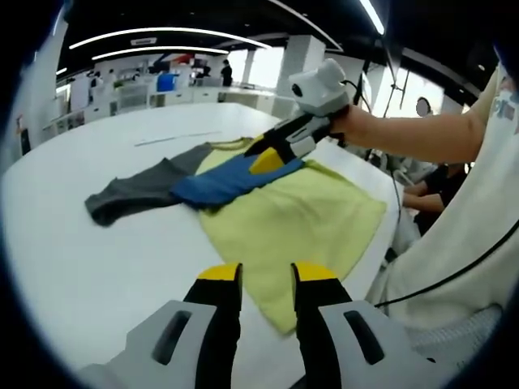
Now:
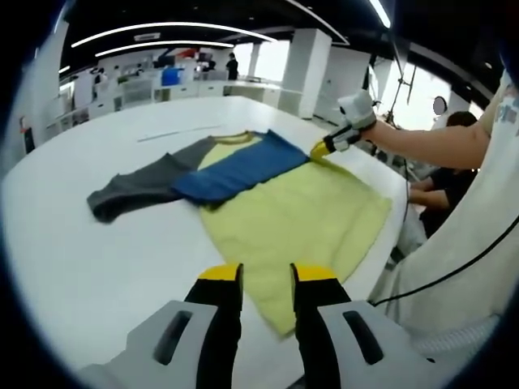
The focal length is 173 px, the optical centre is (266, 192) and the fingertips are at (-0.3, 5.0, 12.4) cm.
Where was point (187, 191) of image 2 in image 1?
[185, 195]
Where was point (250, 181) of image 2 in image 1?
[247, 186]
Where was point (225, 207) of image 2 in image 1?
[223, 211]
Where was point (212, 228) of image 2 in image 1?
[212, 231]
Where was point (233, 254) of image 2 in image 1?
[232, 256]
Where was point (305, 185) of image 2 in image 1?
[301, 189]
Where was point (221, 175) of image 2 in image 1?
[219, 180]
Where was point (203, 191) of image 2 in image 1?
[201, 195]
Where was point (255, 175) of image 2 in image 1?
[251, 180]
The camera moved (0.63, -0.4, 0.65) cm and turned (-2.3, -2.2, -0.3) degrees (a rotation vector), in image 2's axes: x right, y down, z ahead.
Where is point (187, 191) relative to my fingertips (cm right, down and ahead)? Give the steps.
In image 1: (185, 195)
Lens distortion: small
With the camera's turn undone = (185, 195) rotated by (2.3, 2.2, 0.3) degrees = (193, 188)
Parallax in x = 193 - 187 = 6 px, too small to triangulate
Depth: about 24.9 cm
Right of the camera: about -12.3 cm
Down from the camera: about -0.1 cm
Offset = (right, down, depth) - fingertips = (-12.3, -0.1, 24.9) - (-0.3, 5.0, 12.4) = (-12.0, -5.1, 12.5) cm
Between the fingers? no
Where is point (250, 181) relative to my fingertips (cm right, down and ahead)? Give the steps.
In image 1: (247, 186)
Lens distortion: small
With the camera's turn undone = (247, 186) rotated by (2.3, 2.2, 0.3) degrees = (254, 179)
Parallax in x = 254 - 250 = 4 px, too small to triangulate
Depth: about 29.9 cm
Right of the camera = (x - centre x) * depth / focal length = (250 - 266) * 29.9 / 173 = -2.8 cm
Down from the camera = (y - centre y) * depth / focal length = (181 - 192) * 29.9 / 173 = -1.9 cm
Offset = (right, down, depth) - fingertips = (-2.8, -1.9, 29.9) - (-0.3, 5.0, 12.4) = (-2.5, -6.9, 17.5) cm
Between the fingers? no
